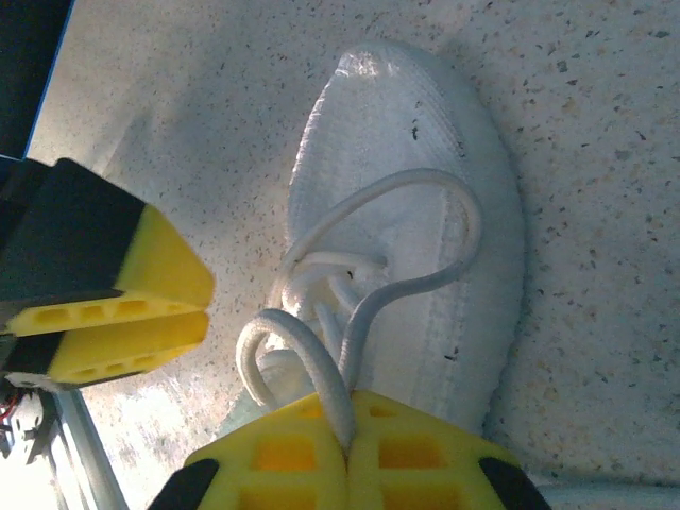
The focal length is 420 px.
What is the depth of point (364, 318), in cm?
10.0
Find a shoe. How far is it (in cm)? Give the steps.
Position in the image: (395, 116)
Endpoints: (288, 211), (522, 284)
Span in the image = sqrt((522 - 288)^2 + (284 - 211)^2) = 245 px
Real span: about 9.0 cm
Depth = focal length * real span / span in the image = 420 * 9.0 / 245 = 15.4 cm
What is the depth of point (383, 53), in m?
0.155
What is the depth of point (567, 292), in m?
0.138
